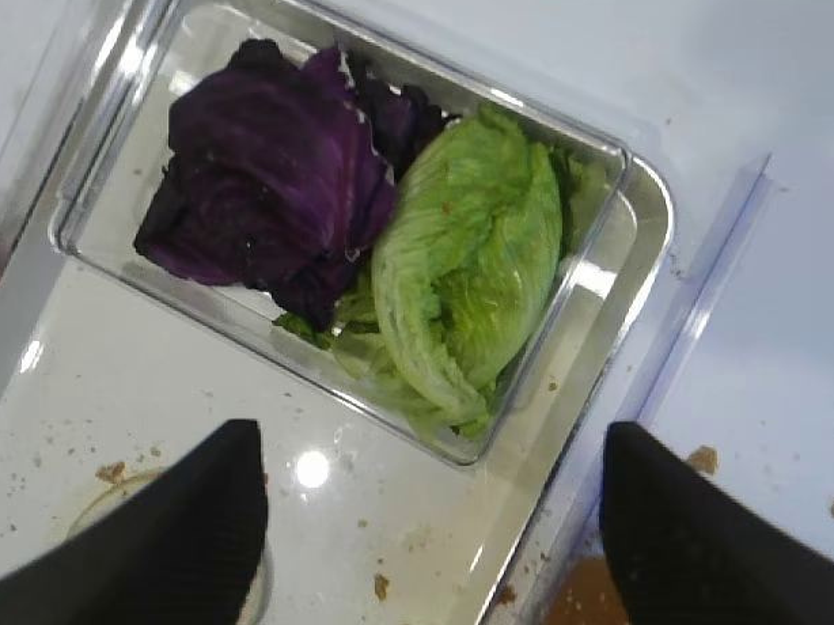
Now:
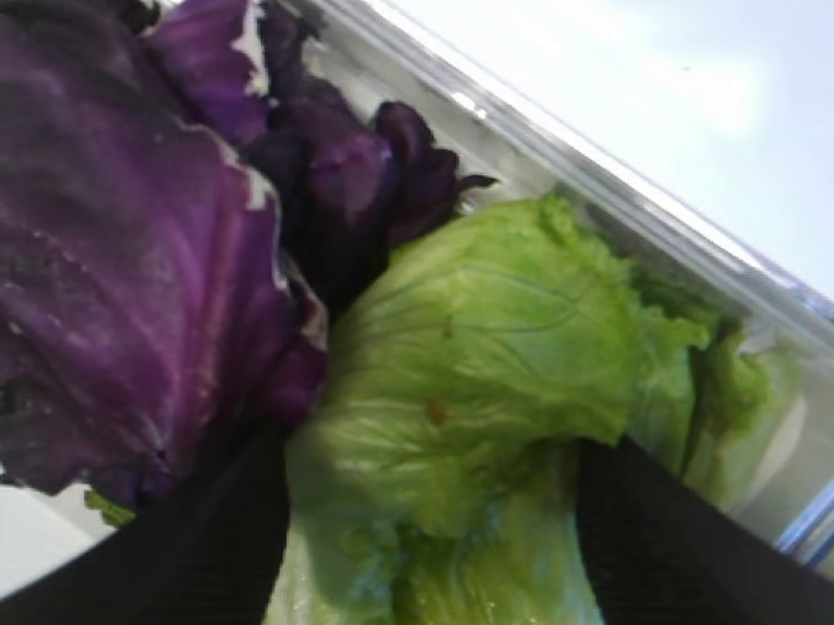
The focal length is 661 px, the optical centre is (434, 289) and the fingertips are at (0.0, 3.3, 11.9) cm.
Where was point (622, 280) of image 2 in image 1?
[519, 134]
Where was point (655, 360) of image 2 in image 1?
[536, 166]
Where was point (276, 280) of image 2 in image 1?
[373, 152]
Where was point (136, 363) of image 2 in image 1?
[317, 197]
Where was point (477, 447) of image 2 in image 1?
[467, 219]
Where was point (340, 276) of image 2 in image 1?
[395, 161]
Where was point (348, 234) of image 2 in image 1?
[397, 142]
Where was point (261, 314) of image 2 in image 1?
[368, 167]
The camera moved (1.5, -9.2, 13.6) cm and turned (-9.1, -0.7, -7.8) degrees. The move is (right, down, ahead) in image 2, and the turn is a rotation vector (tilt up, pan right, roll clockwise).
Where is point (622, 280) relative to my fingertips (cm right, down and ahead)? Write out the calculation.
In image 1: (519, 134)
Lens distortion: small
With the camera's turn undone = (519, 134) rotated by (9.1, 0.7, 7.8) degrees = (560, 32)
Parallax in y = 32 - 280 = -248 px
Pixels from centre = 32 - 289 = -257 px
Depth = (focal length · move down - pixels from centre · move ahead) / parallax = (661 · (-9.2) - (-257) · 13.6) / (-248) = (-6081.2 - (-3495.2)) / (-248) = -2586 / (-248) = 10.4 cm
Right of the camera = (x - centre x) · depth / focal length = (622 - 434) · 10.4 / 661 = 3.0 cm
Down from the camera = (y - centre y) · depth / focal length = (280 - 289) · 10.4 / 661 = -0.1 cm
From the fingertips = (right, down, depth) - fingertips = (3.0, -0.1, 10.4) - (0.0, 3.3, 11.9) = (3.0, -3.4, -1.5) cm
Between the fingers? no
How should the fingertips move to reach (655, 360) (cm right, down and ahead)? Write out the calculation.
In image 1: (536, 166)
Lens distortion: small
With the camera's turn undone = (536, 166) rotated by (9.1, 0.7, 7.8) degrees = (573, 70)
Parallax in y = 70 - 360 = -290 px
Pixels from centre = 70 - 289 = -219 px
Depth = (focal length · move down - pixels from centre · move ahead) / parallax = (661 · (-9.2) - (-219) · 13.6) / (-290) = (-6081.2 - (-2978.4)) / (-290) = -3102.8 / (-290) = 10.7 cm
Right of the camera = (x - centre x) · depth / focal length = (655 - 434) · 10.7 / 661 = 3.6 cm
Down from the camera = (y - centre y) · depth / focal length = (360 - 289) · 10.7 / 661 = 1.1 cm
From the fingertips = (right, down, depth) - fingertips = (3.6, 1.1, 10.7) - (0.0, 3.3, 11.9) = (3.6, -2.2, -1.2) cm
Between the fingers? no
